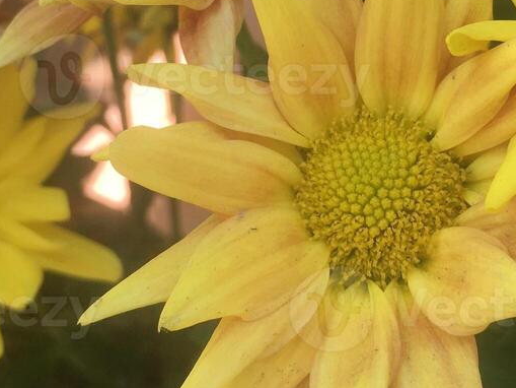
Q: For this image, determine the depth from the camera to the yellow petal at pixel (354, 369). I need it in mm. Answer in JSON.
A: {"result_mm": 123}
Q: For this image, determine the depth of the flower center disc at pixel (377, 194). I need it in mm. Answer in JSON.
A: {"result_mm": 132}
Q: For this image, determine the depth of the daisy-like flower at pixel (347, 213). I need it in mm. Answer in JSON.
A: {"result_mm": 132}
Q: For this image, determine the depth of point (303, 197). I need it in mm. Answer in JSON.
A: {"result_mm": 133}
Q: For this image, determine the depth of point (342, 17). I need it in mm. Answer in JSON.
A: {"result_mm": 130}
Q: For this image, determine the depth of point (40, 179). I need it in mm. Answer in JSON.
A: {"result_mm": 168}
